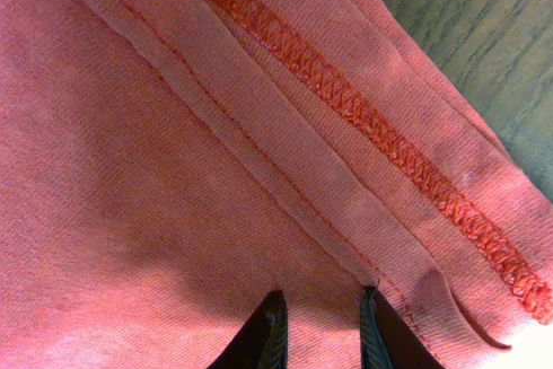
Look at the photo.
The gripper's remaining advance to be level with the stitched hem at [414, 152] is 1.1 centimeters.
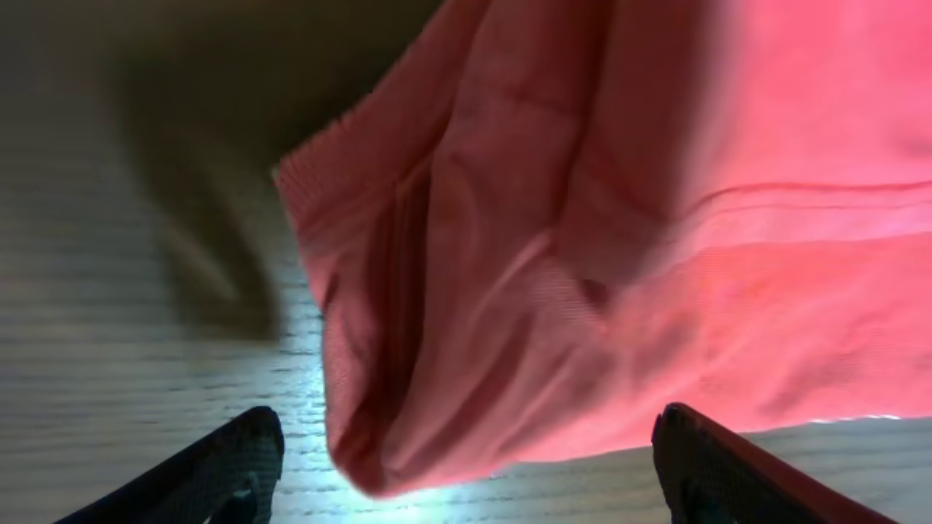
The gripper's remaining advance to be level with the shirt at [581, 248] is 2.7 centimeters.
